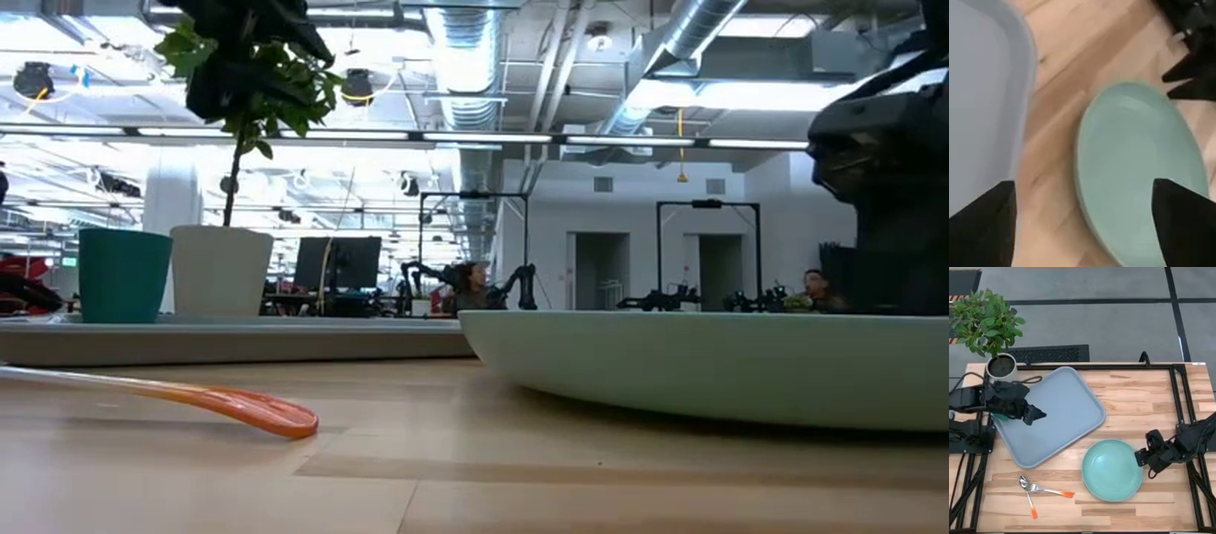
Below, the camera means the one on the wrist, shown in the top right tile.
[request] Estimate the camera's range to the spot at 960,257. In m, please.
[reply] about 0.060 meters
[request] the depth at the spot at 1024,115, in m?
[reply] about 0.360 meters
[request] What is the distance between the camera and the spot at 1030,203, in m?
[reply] about 0.365 meters
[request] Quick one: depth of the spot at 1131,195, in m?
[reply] about 0.464 meters
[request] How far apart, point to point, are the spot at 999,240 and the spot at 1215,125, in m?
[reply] about 0.654 meters
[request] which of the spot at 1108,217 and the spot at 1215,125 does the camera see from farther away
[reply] the spot at 1215,125
